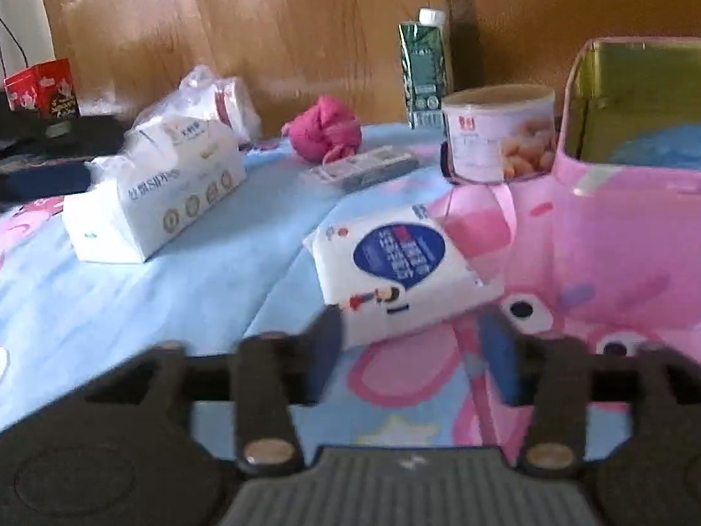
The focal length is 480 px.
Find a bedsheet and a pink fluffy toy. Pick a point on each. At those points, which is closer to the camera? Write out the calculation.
Bedsheet: pixel (238, 275), depth ≈ 26.5 cm
Pink fluffy toy: pixel (324, 133), depth ≈ 42.0 cm
Depths: 26.5 < 42.0
Closer: bedsheet
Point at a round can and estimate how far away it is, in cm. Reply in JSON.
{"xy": [501, 130], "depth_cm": 31.4}
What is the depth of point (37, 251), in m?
0.352
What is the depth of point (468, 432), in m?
0.148
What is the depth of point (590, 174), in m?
0.160
